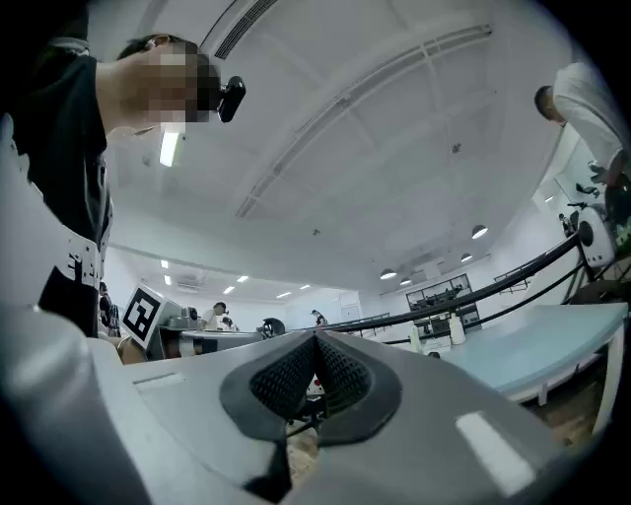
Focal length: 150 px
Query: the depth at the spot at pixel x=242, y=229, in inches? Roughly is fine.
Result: Approx. 123 in.
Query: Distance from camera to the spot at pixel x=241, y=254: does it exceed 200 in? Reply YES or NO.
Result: NO.
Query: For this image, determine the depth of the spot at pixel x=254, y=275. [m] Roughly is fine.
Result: Approx. 3.16 m.
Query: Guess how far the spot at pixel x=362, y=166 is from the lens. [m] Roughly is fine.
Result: Approx. 2.64 m.
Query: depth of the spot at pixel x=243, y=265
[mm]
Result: Approx. 3003 mm.
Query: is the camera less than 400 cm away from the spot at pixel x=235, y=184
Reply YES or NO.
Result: YES.
